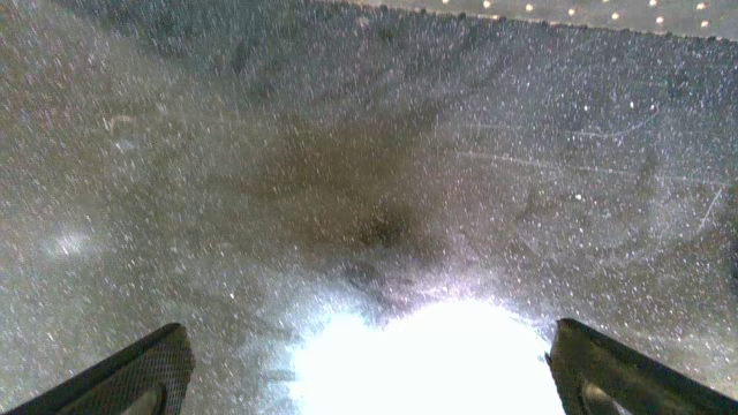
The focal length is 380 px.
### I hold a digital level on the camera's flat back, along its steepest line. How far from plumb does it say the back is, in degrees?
84

